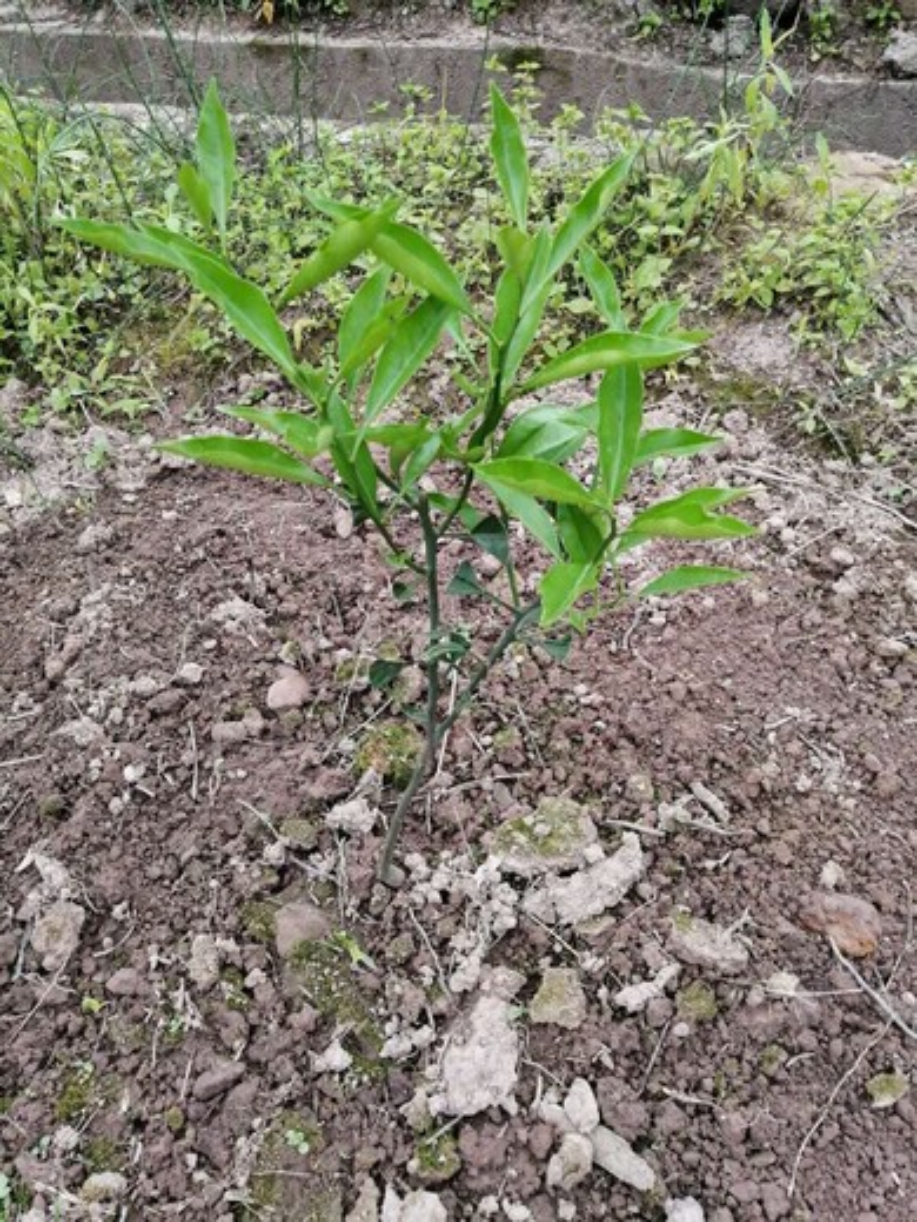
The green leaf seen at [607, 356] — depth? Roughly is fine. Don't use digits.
Ninety centimetres

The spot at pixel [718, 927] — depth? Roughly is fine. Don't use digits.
One hundred twenty-six centimetres

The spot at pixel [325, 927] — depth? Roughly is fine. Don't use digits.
One hundred twenty-seven centimetres

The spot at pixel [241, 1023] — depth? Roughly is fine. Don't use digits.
One hundred twenty-two centimetres

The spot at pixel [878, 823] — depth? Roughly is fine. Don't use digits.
One hundred thirty-three centimetres

